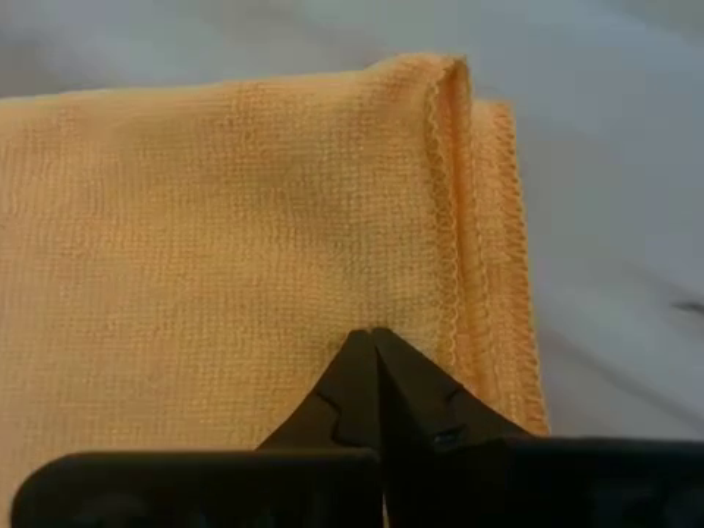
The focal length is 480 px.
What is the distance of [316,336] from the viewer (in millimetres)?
103

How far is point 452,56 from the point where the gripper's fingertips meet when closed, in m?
0.071

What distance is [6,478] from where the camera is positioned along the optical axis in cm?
9.5

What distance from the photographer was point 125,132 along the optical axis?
0.112 metres

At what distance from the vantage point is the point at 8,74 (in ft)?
0.405

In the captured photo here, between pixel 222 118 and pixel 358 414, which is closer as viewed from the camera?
pixel 358 414

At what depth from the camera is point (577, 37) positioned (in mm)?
121

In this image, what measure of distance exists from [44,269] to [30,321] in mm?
12

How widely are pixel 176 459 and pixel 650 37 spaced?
0.459 feet

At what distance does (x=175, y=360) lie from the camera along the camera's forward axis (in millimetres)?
102

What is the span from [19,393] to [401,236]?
91mm

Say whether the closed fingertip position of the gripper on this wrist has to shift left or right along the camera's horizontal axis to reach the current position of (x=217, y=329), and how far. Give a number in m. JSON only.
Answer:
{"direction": "left", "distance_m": 0.032}

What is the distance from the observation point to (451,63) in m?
0.113

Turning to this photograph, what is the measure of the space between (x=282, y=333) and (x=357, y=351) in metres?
0.020

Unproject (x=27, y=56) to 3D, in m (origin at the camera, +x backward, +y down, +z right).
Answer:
(-0.124, -0.058, -0.090)

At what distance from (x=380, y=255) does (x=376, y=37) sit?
0.058 m

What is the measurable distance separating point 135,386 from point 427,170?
0.080m

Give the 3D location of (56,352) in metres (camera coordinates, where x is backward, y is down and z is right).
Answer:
(-0.101, 0.020, -0.066)

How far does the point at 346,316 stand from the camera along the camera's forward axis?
4.12 inches

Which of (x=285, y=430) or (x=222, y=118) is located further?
(x=222, y=118)

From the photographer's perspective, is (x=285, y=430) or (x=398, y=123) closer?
(x=285, y=430)

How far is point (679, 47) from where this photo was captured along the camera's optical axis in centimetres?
12.0

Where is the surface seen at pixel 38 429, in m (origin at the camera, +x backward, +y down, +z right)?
(-0.098, 0.036, -0.068)

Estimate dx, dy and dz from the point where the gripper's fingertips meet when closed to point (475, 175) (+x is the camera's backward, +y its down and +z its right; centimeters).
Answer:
(-0.2, -3.9, 2.6)
